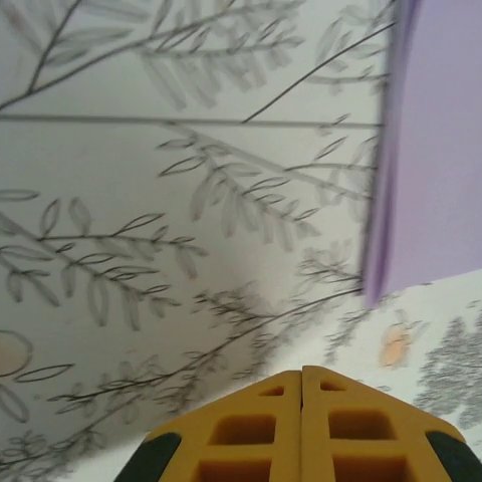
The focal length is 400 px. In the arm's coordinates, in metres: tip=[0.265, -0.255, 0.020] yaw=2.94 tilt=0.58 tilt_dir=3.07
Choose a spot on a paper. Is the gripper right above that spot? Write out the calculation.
Paper: pixel (475, 136)
Spot straight below the gripper: (277, 362)
Offset right in the image ~ 0.069 m
Offset up in the image ~ 0.052 m
Image right, in the arm's axes = (cos(yaw), sin(yaw)) = (cos(2.94), sin(2.94)) = (-0.980, 0.200)
Image up, in the arm's axes = (-sin(yaw), cos(yaw)) = (-0.200, -0.980)
Move = offset right * image right + offset up * image up = 0.069 * (-0.980, 0.200) + 0.052 * (-0.200, -0.980) = (-0.078, -0.037) m
New position = tip + move = (0.265, -0.255) + (-0.078, -0.037) = (0.187, -0.292) m
Distance to move = sqrt((-0.078)**2 + (-0.037)**2) = 0.086 m
Lined up (within 0.02 m)? 0.086 >= 0.02, so no
